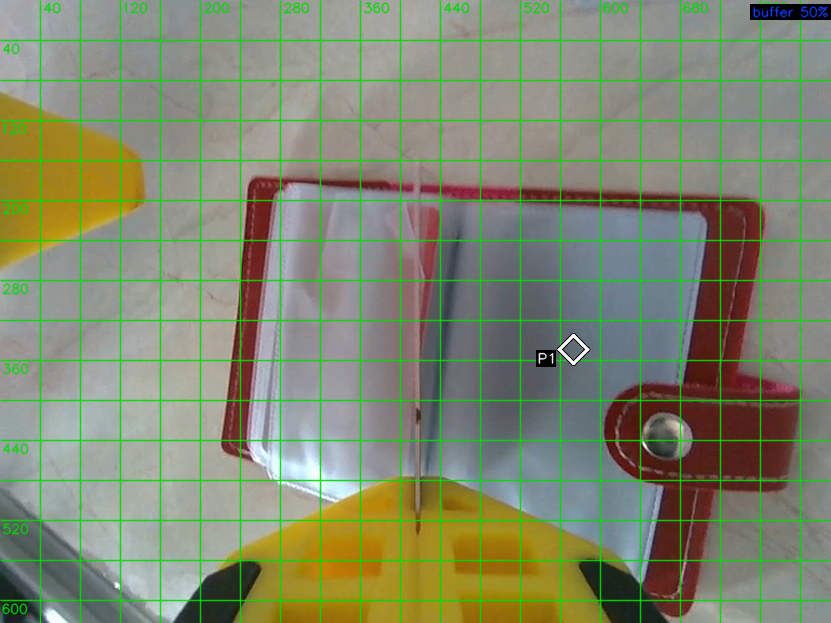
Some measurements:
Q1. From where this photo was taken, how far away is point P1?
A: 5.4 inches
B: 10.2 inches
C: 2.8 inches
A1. A

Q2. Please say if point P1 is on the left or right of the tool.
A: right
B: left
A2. A

